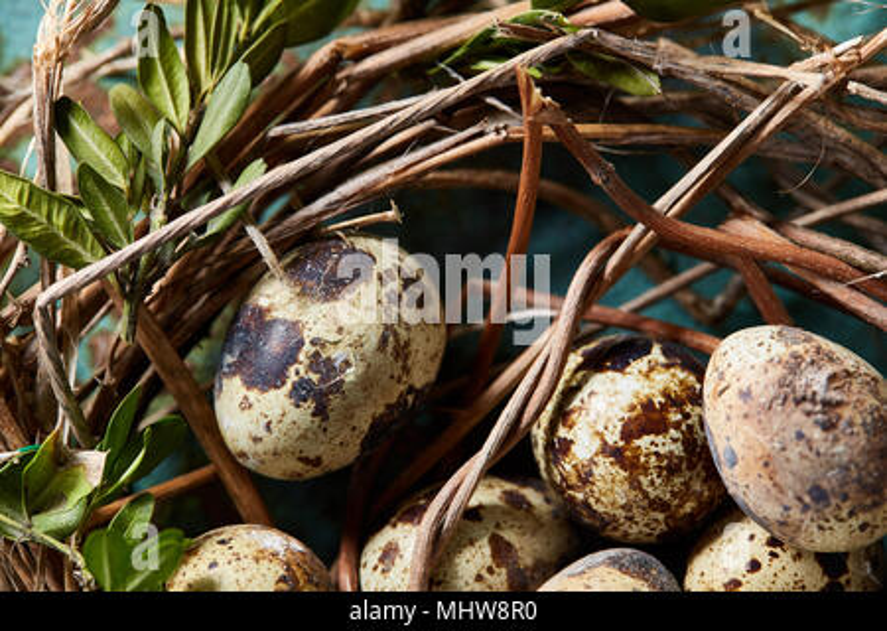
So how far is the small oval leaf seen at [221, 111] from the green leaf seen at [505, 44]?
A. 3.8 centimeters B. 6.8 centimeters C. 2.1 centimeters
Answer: A
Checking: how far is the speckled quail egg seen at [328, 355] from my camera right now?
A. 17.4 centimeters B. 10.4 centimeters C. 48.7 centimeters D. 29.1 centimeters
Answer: A
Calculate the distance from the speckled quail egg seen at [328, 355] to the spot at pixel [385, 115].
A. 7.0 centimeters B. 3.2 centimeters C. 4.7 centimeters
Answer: B
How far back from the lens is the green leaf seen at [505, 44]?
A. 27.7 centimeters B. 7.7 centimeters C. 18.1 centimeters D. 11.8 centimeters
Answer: C
